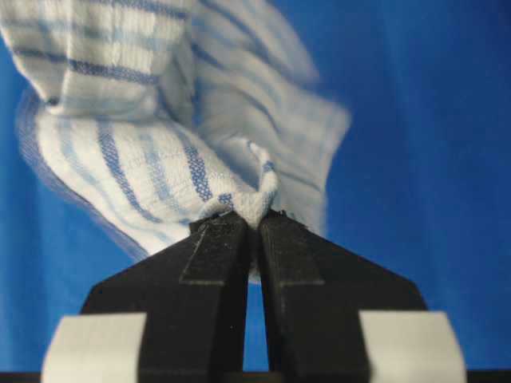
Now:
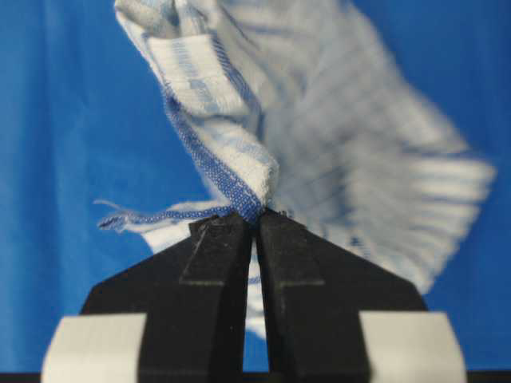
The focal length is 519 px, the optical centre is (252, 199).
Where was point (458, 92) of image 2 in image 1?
[363, 94]
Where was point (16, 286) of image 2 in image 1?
[11, 265]
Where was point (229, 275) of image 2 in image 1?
on the gripper
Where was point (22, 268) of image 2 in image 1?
[16, 250]
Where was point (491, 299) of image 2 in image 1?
[395, 255]
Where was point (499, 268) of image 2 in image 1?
[400, 230]
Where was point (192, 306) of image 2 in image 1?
on the gripper
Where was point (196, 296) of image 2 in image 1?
on the gripper
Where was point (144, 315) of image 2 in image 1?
on the gripper
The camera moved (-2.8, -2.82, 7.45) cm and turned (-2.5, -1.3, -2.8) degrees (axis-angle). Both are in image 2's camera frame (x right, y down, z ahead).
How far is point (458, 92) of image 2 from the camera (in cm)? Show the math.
Match in image 1: (363, 94)
Lens distortion: small
Without the rotation = (363, 94) rotated by (2.5, 1.3, 2.8) degrees = (382, 76)
Disparity in x = 382 - 458 = -76 px
Pixels from centre = 382 - 252 = 130 px
Depth = (focal length * move right - pixels from centre * move ahead) / disparity = (519 * (-2.8) - 130 * 7.45) / (-76) = (-1453.2 - 968.5) / (-76) = -2421.7 / (-76) = 31.9 cm
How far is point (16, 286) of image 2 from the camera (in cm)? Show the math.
Match in image 1: (11, 265)
Lens distortion: small
Without the rotation = (11, 265) rotated by (2.5, 1.3, 2.8) degrees = (24, 230)
Disparity in y = 230 - 286 = -56 px
Pixels from centre = 230 - 199 = 31 px
Depth = (focal length * move down - pixels from centre * move ahead) / disparity = (519 * (-2.82) - 31 * 7.45) / (-56) = (-1463.58 - 230.95) / (-56) = -1694.53 / (-56) = 30.3 cm
